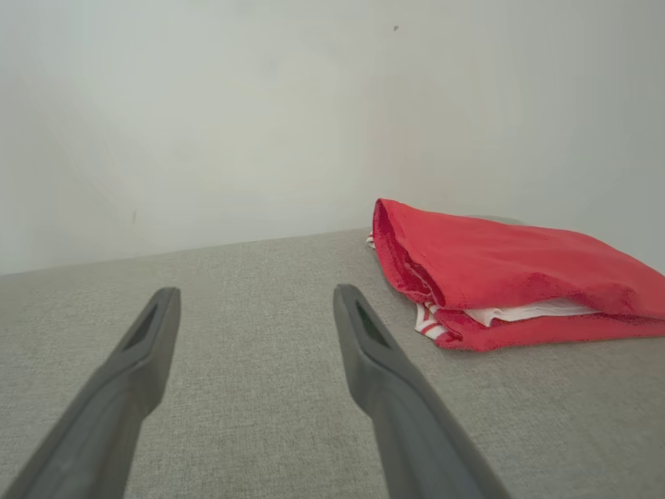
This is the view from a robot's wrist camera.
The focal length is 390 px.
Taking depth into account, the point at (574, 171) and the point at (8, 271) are eight hundred seventy-one millimetres apart.
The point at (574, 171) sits six hundred forty-six millimetres from the camera.
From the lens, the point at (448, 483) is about sixty-one millimetres away.
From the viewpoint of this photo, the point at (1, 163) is four hundred sixty millimetres away.
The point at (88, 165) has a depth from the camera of four hundred eighty-seven millimetres.
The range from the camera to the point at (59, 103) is four hundred fifty-three millimetres.
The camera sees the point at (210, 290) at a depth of three hundred seventeen millimetres.
